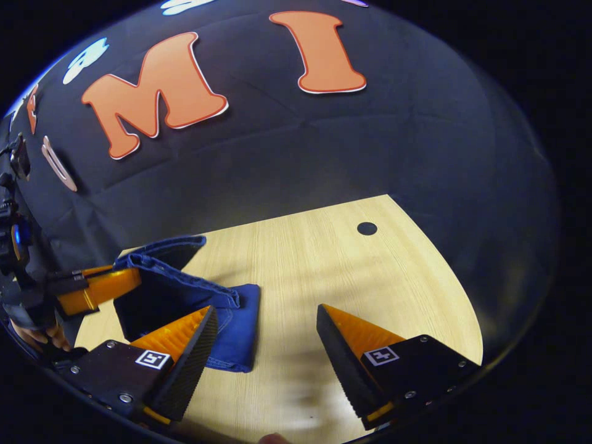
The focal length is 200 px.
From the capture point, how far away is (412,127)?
1.438ft

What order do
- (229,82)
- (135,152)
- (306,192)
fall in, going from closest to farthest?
(229,82)
(135,152)
(306,192)

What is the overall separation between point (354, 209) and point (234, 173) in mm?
382

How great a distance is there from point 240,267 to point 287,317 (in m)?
0.20

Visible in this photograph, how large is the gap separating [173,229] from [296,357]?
0.59 meters

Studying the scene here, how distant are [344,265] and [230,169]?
38.0 centimetres

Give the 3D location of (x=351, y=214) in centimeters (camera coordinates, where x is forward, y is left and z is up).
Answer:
(59.1, -17.2, 2.5)

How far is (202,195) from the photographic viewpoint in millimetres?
508

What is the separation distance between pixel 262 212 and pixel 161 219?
13.52 inches

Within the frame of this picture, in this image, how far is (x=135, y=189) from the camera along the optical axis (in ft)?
1.42

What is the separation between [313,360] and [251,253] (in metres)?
0.34

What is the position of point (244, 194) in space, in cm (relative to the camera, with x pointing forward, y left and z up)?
(53.5, 14.3, 8.8)

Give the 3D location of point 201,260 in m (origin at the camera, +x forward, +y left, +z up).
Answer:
(0.516, 0.270, -0.128)

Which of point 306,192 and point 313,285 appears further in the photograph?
point 306,192

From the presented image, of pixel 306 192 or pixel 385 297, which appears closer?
pixel 385 297

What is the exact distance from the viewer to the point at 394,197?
640 millimetres

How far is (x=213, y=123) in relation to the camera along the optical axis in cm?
36.1

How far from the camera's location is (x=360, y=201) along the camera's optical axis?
0.64 metres

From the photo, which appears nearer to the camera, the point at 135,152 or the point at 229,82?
the point at 229,82

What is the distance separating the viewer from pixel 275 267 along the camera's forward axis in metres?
0.45

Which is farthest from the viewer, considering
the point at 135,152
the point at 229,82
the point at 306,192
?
the point at 306,192

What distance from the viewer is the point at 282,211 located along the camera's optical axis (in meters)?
0.61

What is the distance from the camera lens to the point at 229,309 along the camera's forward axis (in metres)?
0.34
